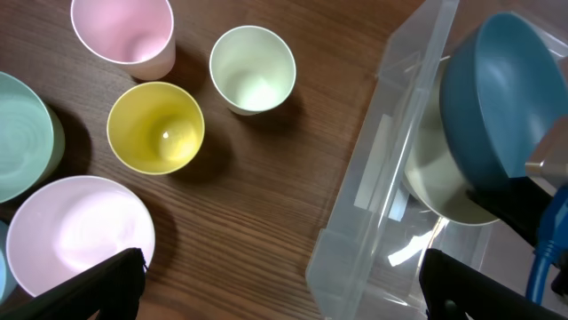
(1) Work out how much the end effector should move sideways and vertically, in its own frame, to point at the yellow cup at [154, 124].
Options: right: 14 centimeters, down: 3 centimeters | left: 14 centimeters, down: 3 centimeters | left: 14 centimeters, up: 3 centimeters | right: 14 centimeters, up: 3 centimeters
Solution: left: 14 centimeters, down: 3 centimeters
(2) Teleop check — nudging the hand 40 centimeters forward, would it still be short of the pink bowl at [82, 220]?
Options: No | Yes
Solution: No
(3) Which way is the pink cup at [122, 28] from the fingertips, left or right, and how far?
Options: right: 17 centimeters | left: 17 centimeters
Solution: left: 17 centimeters
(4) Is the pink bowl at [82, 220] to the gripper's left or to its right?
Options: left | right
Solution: left
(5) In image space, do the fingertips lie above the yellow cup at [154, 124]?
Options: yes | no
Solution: no
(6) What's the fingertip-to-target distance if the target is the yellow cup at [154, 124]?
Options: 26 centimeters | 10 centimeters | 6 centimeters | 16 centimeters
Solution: 26 centimeters
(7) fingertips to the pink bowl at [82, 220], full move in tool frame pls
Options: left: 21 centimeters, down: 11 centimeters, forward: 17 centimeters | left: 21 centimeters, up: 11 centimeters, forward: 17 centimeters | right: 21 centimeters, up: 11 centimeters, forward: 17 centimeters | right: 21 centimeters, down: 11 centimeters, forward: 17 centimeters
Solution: left: 21 centimeters, down: 11 centimeters, forward: 17 centimeters
